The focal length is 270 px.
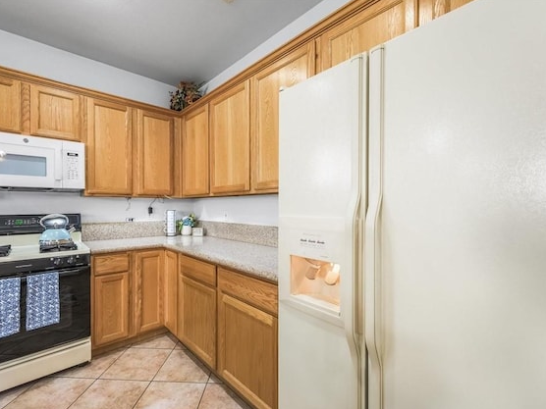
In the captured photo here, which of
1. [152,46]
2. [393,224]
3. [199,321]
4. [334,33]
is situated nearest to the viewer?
[393,224]

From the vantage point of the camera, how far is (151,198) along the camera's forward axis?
119 inches

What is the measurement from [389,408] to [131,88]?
133 inches

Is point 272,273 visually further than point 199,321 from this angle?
No

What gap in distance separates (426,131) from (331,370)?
907 mm

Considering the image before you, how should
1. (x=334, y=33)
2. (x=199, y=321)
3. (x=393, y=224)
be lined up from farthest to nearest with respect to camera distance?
(x=199, y=321) > (x=334, y=33) > (x=393, y=224)

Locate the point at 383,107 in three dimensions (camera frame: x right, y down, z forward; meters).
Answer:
(0.35, -0.31, 0.91)

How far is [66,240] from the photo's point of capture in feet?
7.08

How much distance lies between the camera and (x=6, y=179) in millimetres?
1937

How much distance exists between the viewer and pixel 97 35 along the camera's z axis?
7.43 feet

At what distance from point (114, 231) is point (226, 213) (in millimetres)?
1161

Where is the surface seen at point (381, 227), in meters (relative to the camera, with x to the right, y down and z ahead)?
(0.35, 0.07, 0.90)

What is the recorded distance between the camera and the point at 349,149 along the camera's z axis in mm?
994

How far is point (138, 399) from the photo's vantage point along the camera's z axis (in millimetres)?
1698

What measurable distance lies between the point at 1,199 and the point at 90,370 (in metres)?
1.59

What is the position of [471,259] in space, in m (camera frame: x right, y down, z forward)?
(0.52, 0.14, 0.75)

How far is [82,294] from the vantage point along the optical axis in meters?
1.97

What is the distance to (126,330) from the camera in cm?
226

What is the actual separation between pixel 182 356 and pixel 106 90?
268cm

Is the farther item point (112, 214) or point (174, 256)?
point (112, 214)

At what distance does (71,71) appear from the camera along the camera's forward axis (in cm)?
253

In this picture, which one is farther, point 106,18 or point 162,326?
point 162,326

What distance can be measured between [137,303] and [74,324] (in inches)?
19.0
